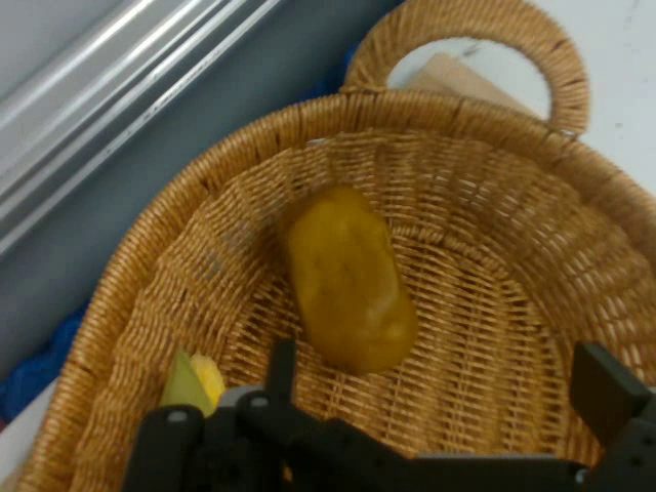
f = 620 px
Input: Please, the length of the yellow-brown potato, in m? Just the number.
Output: 0.084
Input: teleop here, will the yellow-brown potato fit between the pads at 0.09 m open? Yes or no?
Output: Yes.
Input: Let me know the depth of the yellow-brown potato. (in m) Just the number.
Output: 0.266
